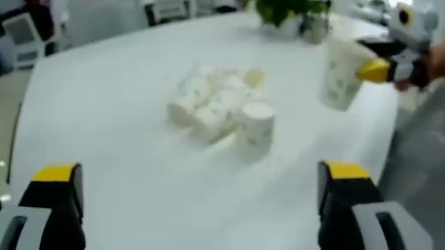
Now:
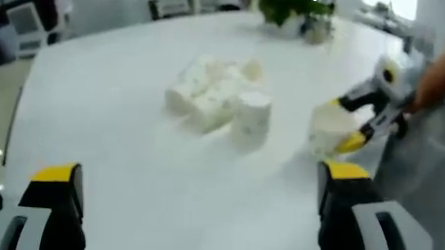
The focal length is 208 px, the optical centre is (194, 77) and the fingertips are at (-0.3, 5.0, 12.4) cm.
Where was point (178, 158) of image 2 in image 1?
[183, 171]
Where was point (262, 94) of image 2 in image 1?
[265, 105]
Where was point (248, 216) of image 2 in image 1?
[255, 228]
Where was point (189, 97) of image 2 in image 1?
[191, 110]
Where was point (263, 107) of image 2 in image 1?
[267, 119]
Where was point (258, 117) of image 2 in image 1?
[262, 128]
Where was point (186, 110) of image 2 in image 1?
[189, 122]
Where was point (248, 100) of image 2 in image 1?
[252, 113]
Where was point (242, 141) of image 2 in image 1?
[247, 151]
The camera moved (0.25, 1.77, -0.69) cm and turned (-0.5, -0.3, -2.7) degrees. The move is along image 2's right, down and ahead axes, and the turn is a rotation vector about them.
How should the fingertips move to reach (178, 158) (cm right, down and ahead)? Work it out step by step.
Match in image 1: (183, 171)
Lens distortion: too large to triangulate
Depth ≈ 30.2 cm
Right of the camera ≈ -2.5 cm
Down from the camera ≈ 12.4 cm
Offset = (right, down, depth) - fingertips = (-2.5, 12.4, 30.2) - (-0.3, 5.0, 12.4) = (-2.2, 7.4, 17.8) cm
Between the fingers? no
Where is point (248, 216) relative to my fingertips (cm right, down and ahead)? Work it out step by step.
Match in image 1: (255, 228)
Lens distortion: too large to triangulate
Depth ≈ 20.8 cm
Right of the camera ≈ 6.7 cm
Down from the camera ≈ 17.1 cm
Offset = (right, down, depth) - fingertips = (6.7, 17.1, 20.8) - (-0.3, 5.0, 12.4) = (7.0, 12.1, 8.4) cm
Between the fingers? no
